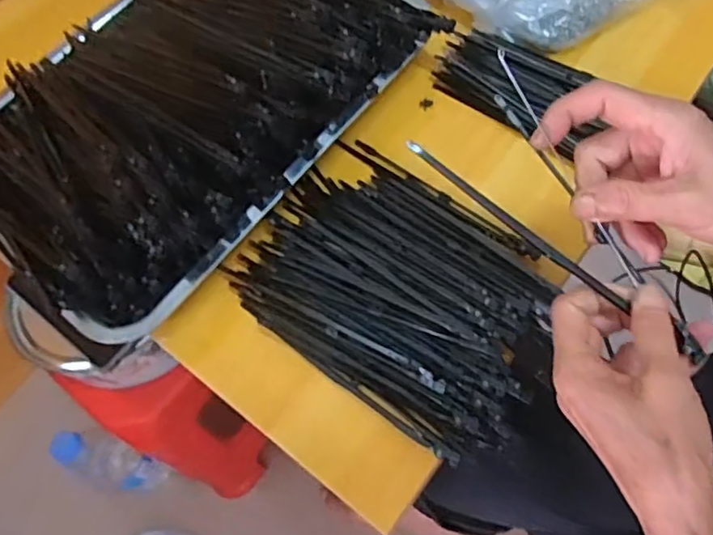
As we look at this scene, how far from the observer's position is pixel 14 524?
1.083 m

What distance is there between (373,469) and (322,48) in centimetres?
28.3

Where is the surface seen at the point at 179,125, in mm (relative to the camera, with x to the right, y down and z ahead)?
(-116, -100, 457)

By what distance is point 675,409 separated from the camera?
255mm

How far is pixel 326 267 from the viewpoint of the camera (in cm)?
43.8

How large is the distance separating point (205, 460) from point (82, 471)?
0.139 meters

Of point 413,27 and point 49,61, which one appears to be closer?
point 413,27

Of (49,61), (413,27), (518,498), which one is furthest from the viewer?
(49,61)

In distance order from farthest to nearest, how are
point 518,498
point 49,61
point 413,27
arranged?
point 49,61, point 413,27, point 518,498

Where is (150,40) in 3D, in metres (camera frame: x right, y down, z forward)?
(-0.149, -0.173, 0.503)

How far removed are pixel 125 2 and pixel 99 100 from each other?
129 mm

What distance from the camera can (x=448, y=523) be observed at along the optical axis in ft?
1.459

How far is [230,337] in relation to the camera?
466mm

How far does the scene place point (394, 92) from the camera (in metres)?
0.509

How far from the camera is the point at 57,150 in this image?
47.6cm

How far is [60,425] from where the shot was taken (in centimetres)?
113.7

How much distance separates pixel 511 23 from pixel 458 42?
0.152 feet

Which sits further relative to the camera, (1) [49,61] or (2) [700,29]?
(1) [49,61]

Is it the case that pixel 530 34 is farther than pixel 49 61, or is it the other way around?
pixel 49 61

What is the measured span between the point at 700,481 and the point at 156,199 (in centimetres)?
34.9

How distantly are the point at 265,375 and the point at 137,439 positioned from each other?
0.353 meters

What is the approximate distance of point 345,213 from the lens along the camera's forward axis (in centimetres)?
46.2

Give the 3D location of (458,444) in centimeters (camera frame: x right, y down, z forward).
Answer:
(6.6, 10.8, 37.9)
